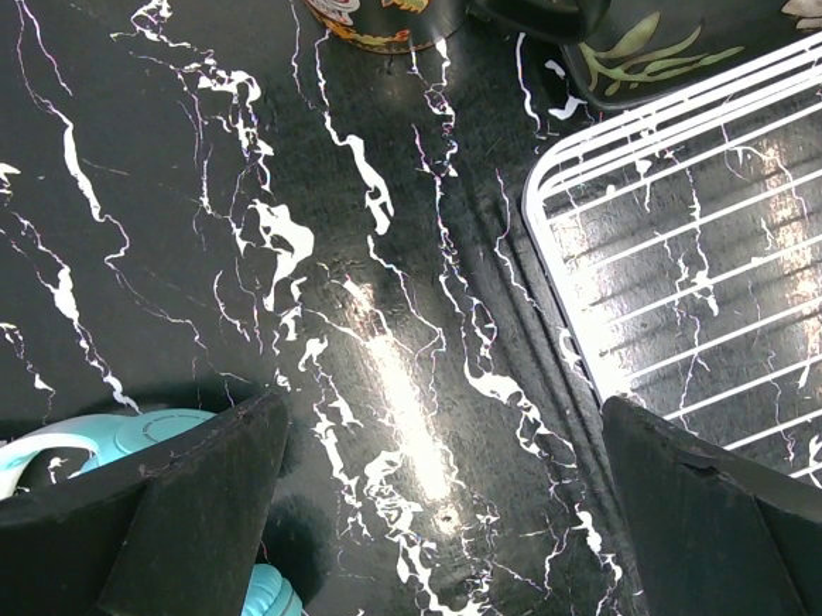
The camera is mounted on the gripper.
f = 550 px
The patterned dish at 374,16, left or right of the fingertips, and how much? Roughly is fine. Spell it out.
Left: thirty-one millimetres
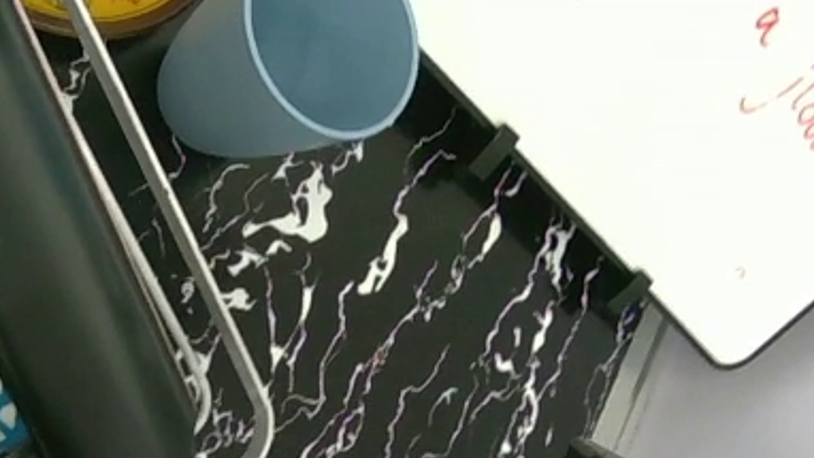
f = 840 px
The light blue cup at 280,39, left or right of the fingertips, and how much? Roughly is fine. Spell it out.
Left: fourteen millimetres
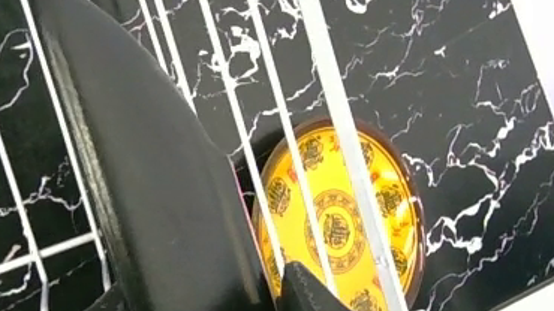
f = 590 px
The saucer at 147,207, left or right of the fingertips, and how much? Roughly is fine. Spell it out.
Left: fourteen millimetres
